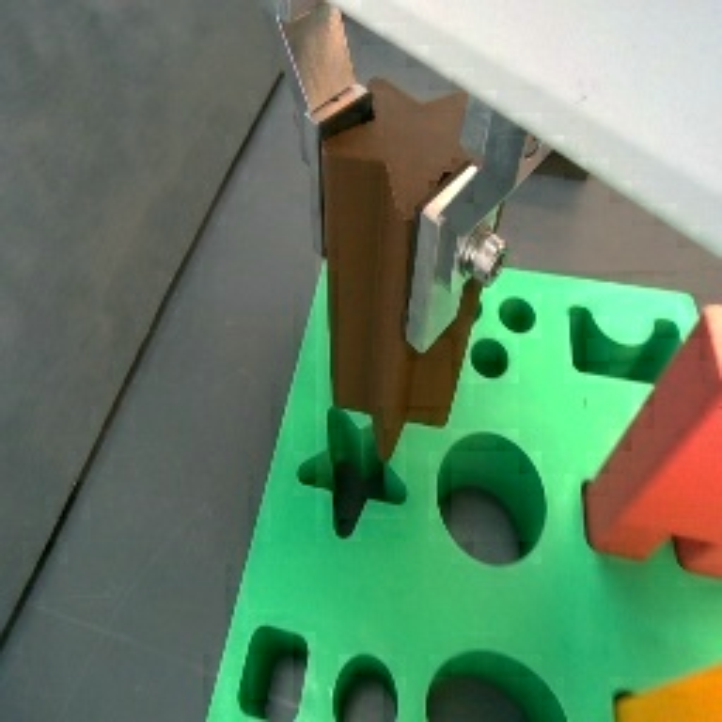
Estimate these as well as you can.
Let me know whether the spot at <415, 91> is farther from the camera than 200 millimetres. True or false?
True
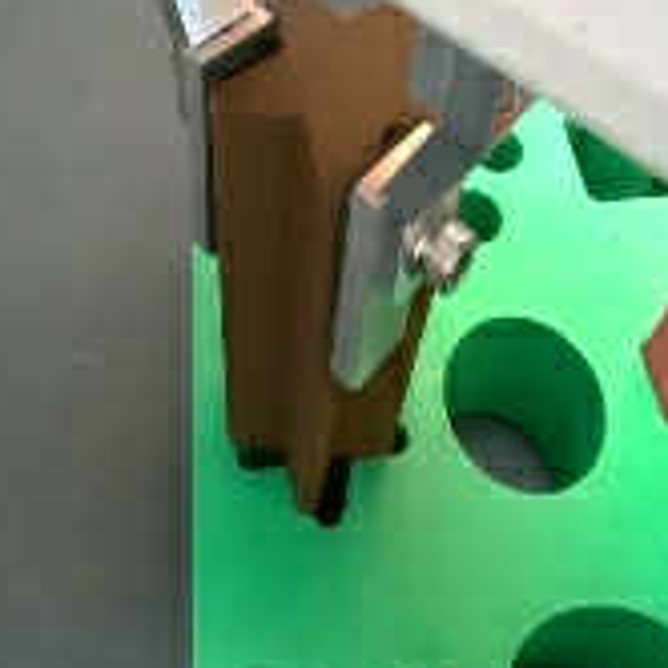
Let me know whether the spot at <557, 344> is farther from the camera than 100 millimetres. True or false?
True
